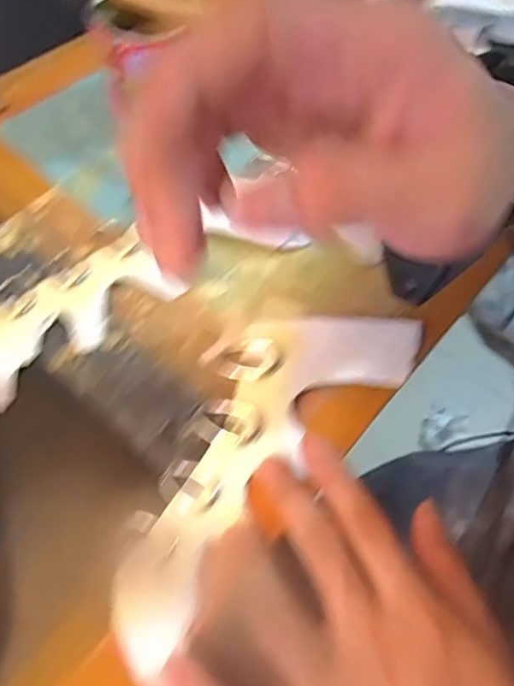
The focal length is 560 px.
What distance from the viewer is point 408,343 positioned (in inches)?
12.02

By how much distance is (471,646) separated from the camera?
0.217 m

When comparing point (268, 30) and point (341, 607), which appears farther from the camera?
point (341, 607)

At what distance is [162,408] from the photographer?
290 mm

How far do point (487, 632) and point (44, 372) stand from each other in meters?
0.241

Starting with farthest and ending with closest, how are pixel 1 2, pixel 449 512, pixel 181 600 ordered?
pixel 1 2 → pixel 449 512 → pixel 181 600

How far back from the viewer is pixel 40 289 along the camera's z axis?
311mm

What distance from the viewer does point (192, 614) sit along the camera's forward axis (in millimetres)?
241

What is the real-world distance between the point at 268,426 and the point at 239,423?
0.015 m

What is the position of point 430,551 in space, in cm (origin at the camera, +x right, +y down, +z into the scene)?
(7.7, 9.3, 24.8)

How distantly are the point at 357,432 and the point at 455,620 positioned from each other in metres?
0.096

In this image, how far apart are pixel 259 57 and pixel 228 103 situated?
0.013 metres

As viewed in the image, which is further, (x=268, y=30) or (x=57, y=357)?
(x=57, y=357)

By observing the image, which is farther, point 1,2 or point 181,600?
point 1,2

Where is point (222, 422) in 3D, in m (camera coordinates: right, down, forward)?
(-0.017, 0.040, 0.284)

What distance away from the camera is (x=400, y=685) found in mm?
208

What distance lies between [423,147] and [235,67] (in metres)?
0.059

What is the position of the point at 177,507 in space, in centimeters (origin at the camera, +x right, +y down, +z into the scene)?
(-3.7, 7.7, 26.3)

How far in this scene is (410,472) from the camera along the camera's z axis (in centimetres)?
49.6

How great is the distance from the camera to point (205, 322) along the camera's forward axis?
1.006 ft

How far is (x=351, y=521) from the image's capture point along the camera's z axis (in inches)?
9.34

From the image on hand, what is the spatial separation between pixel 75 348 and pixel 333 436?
0.145m

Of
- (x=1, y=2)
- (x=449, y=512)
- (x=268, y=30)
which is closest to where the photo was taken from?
(x=268, y=30)
